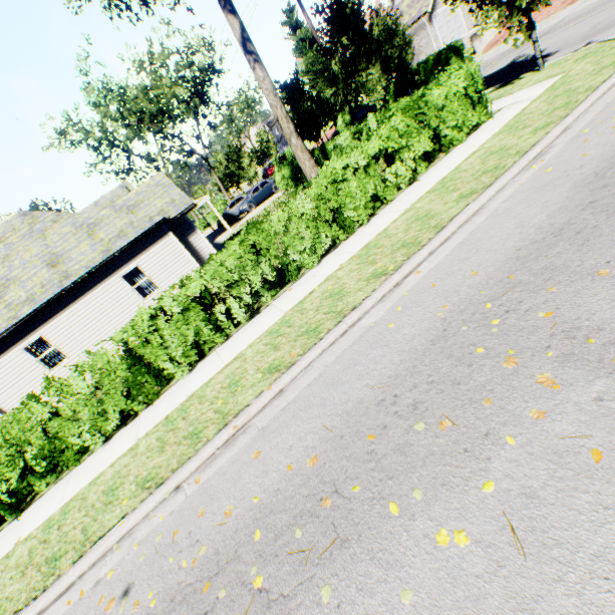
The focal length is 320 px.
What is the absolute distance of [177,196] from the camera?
15.9 m

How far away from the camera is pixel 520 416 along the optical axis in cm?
287

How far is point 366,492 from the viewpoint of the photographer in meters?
3.13

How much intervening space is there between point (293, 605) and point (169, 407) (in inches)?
200

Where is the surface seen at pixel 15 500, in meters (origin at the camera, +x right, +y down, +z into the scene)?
(-6.23, 4.11, 6.87)

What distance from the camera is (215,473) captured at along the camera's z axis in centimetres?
462

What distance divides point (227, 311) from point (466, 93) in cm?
1001

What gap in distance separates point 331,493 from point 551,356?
8.49 feet

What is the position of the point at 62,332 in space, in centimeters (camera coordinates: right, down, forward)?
(-1098, 112, 1444)

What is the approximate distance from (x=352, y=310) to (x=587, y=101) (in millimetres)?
7073

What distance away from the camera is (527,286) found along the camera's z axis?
158 inches

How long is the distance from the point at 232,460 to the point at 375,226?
6415 mm

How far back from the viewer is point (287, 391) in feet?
16.9

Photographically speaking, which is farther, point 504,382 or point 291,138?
point 291,138

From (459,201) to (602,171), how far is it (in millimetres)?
2226

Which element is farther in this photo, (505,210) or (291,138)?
(291,138)

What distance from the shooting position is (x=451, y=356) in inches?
151

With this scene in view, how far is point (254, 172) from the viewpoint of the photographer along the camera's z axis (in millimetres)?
37735

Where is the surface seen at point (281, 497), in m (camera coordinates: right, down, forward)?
(-0.29, 2.15, 3.65)

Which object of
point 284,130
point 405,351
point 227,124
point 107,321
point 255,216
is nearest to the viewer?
point 405,351

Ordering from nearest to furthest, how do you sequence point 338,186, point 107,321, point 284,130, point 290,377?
point 290,377 < point 338,186 < point 284,130 < point 107,321

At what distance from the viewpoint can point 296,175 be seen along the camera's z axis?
22844mm

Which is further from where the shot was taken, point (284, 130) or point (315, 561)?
point (284, 130)
